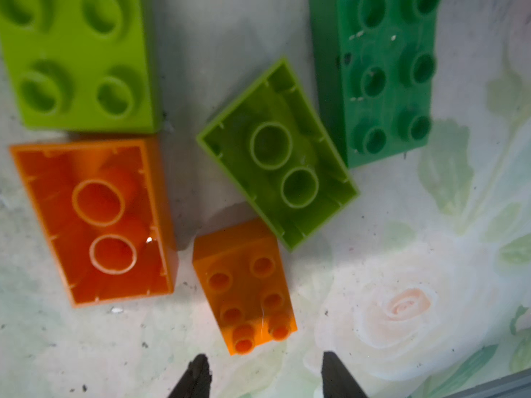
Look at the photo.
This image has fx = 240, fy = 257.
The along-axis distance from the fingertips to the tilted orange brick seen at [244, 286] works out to 0.011 meters.
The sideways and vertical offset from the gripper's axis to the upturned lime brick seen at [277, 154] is 0.005 meters right and 0.072 meters up.
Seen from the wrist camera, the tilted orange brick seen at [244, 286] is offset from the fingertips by 0.006 meters left.
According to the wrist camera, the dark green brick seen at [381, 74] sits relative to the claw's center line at 0.092 meters up.
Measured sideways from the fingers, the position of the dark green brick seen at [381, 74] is 0.036 meters right.
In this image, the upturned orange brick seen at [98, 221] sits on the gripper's left.
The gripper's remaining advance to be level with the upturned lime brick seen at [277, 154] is 0.015 meters.
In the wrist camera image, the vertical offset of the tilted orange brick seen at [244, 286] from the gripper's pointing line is 0.025 meters up.
